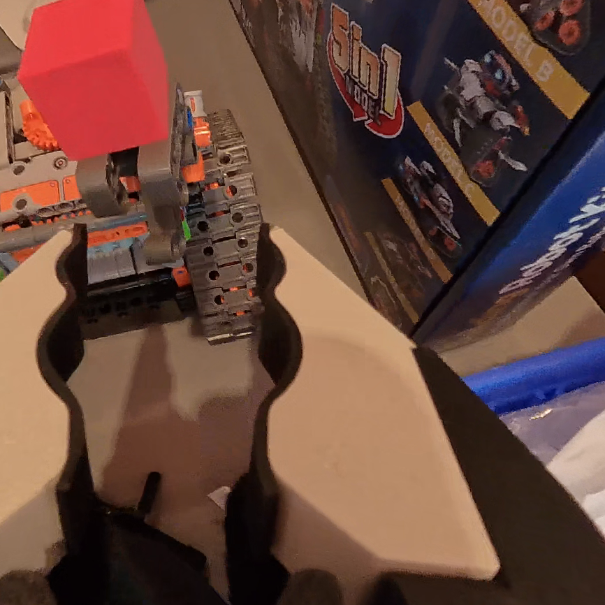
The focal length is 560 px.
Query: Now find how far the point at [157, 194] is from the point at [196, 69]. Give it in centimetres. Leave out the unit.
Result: 25.6
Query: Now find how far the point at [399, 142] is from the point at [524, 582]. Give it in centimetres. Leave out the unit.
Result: 16.7
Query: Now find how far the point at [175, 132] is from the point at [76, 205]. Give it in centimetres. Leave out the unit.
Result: 6.0
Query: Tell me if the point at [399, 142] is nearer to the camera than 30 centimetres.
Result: yes
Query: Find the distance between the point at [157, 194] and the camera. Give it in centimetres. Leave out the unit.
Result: 14.2
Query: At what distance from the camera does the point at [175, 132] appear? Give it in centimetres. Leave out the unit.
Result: 14.3
